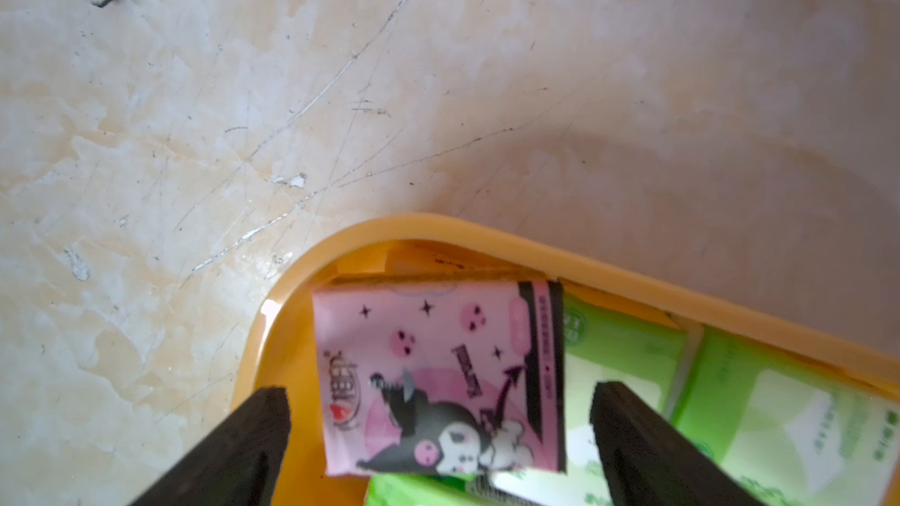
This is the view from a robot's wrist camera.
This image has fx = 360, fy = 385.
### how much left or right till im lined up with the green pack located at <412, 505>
0.9 cm left, approximately.

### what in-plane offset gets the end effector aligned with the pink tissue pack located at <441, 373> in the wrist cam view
About 0.1 cm right and 0.5 cm up.

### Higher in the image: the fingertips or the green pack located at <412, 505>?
In the image, the fingertips appear higher than the green pack located at <412, 505>.

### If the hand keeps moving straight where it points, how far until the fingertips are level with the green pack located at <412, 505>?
Around 1.2 cm forward.

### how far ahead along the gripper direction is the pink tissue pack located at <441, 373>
Around 0.9 cm to go.

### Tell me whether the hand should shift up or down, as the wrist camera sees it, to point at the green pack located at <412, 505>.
Nudge it down.

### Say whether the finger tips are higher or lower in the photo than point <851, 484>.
In the photo, the finger tips appear higher than point <851, 484>.

